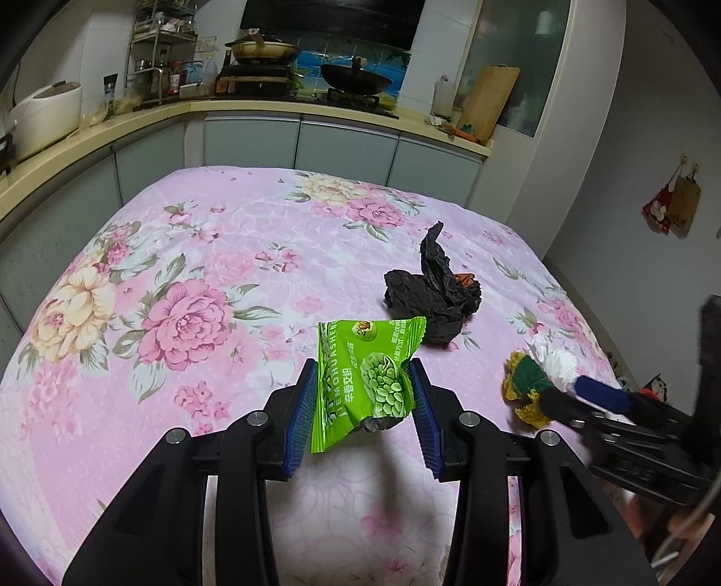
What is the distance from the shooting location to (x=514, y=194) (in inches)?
32.25

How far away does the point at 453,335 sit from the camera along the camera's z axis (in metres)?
0.202

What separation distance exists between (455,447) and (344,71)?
1168mm

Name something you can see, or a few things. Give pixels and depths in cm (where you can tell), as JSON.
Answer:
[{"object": "tissue", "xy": [557, 361], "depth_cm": 20.4}, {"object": "sponge", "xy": [525, 383], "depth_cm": 17.2}, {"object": "rice cooker", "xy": [43, 113]}, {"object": "pink flowered tablecloth", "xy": [180, 280], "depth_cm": 19.6}, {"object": "green snack packet", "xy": [367, 377], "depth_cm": 10.1}, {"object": "black bag", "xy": [433, 293], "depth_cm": 18.4}]

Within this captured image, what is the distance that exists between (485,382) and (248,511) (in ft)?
0.642

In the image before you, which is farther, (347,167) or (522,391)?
(347,167)

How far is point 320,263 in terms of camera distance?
0.832 ft

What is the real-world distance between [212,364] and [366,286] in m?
0.145

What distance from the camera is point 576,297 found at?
1747mm

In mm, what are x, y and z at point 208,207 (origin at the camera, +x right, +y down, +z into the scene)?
(-178, -108, 278)

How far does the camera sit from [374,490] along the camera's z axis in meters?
0.125

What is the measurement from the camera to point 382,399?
97 millimetres

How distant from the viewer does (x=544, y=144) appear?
66.8cm

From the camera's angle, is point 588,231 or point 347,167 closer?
point 347,167

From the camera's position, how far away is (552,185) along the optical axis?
2.540ft

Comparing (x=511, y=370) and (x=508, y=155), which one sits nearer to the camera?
(x=511, y=370)

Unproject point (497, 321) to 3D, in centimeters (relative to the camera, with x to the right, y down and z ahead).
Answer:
(13.7, 2.2, 25.3)

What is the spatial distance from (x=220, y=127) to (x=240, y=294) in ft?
3.013
